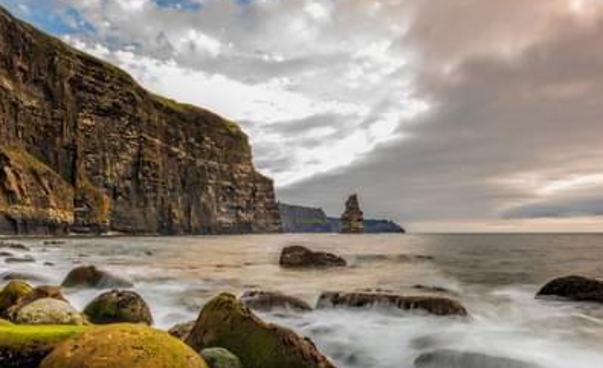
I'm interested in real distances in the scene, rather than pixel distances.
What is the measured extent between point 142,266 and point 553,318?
18481mm

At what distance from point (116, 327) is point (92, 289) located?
10.3 metres

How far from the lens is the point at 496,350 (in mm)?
7496

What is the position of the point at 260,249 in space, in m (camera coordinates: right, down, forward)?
(-3.87, 6.51, 44.15)

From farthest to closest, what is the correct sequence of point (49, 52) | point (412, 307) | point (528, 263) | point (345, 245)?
point (49, 52) > point (345, 245) > point (528, 263) > point (412, 307)

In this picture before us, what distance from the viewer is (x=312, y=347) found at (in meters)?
5.19

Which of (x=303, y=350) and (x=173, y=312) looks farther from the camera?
(x=173, y=312)

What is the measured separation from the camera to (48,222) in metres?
65.9

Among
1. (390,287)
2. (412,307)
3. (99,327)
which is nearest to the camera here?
(99,327)

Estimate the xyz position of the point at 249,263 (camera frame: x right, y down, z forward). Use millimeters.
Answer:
(-2927, 4670, 26288)

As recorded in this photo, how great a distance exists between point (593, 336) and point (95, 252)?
32.8 metres

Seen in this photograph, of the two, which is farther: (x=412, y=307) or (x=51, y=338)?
(x=412, y=307)

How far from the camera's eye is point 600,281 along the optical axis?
13.2m

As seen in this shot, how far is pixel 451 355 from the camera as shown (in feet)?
22.7

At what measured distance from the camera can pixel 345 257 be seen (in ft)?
112

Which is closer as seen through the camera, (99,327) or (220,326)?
(99,327)

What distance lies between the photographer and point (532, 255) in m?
35.9

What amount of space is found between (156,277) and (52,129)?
229 ft

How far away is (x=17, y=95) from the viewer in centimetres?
7015

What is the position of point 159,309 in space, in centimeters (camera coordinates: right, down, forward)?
(-351, 316, 1139)

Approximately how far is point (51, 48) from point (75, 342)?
89.7m

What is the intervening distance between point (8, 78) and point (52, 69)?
36.7 ft

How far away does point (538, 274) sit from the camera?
21350 millimetres
